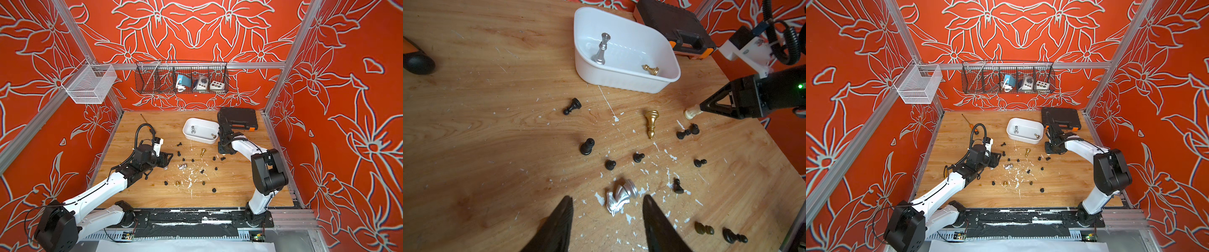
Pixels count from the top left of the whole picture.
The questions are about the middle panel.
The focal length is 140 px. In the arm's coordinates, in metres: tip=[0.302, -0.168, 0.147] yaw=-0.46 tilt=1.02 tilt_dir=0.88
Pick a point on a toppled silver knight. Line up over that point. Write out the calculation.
Toppled silver knight: at (620, 196)
Going straight down, the gripper lands at: (575, 204)
Error right in the image ≈ 0.064 m
Error up in the image ≈ 0.010 m
Image right, in the arm's axes = (cos(yaw), sin(yaw)) = (cos(-0.46), sin(-0.46)) = (0.896, -0.444)
Image up, in the arm's axes = (-sin(yaw), cos(yaw)) = (0.444, 0.896)
Move = error right × image right + error up × image up = 0.064 × (0.896, -0.444) + 0.010 × (0.444, 0.896) = (0.062, -0.019) m
Goal = tip + move = (0.302, -0.168) + (0.062, -0.019) = (0.364, -0.187) m
Distance to move = √(0.062² + (-0.019)²) = 0.065 m
Already lined up (within 0.02 m)? 0.065 ≥ 0.02, so no
